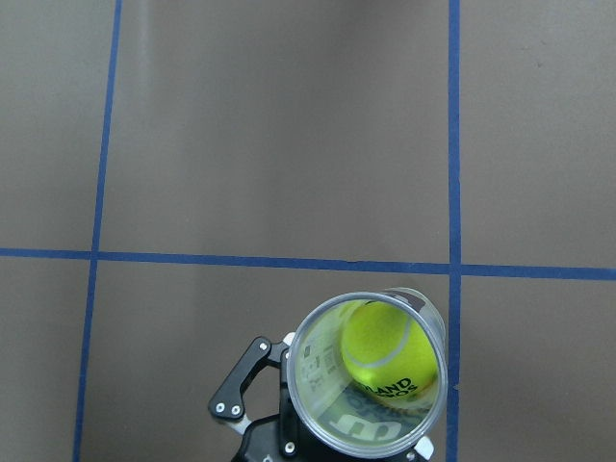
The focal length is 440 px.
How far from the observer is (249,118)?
48.1cm

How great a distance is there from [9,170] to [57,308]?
0.198 metres

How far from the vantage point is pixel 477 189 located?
1.330 feet

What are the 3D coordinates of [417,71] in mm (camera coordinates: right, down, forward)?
(107, -154, 433)

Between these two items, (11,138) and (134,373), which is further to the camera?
(11,138)

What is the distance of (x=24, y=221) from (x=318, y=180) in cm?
38.5

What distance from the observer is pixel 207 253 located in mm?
479

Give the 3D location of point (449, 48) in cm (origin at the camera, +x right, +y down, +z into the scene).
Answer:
(13.5, -17.4, 42.7)

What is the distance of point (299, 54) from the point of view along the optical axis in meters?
0.472

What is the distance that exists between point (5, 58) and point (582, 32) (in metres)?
0.690

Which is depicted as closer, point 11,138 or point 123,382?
point 123,382

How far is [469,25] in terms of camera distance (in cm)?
42.3

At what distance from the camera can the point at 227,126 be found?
1.601 ft

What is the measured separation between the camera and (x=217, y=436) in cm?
45.3

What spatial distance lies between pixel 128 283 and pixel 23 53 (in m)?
0.356

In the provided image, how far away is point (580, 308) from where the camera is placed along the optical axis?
1.219ft

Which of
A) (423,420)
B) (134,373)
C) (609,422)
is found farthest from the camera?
(134,373)
